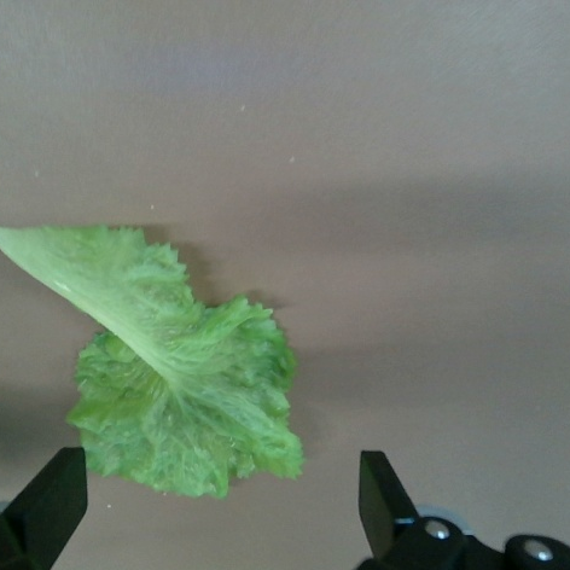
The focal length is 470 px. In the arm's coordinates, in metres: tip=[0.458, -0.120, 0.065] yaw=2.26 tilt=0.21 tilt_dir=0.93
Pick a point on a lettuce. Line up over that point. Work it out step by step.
Lettuce: at (180, 411)
Going straight down, the gripper lands at: (226, 379)
Gap right in the image ≈ -0.023 m
Gap up in the image ≈ -0.014 m
Image right, in the arm's axes = (cos(yaw), sin(yaw)) = (cos(2.26), sin(2.26)) = (-0.636, 0.772)
Image up, in the arm's axes = (-sin(yaw), cos(yaw)) = (-0.772, -0.636)
Move = gap right × image right + gap up × image up = -0.023 × (-0.636, 0.772) + (-0.014) × (-0.772, -0.636) = (0.025, -0.009) m
New position = tip + move = (0.458, -0.120) + (0.025, -0.009) = (0.483, -0.129) m
Distance to move = √(0.025² + (-0.009)²) = 0.027 m
Lined up before the move (within 0.02 m)? 0.027 ≥ 0.02, so no
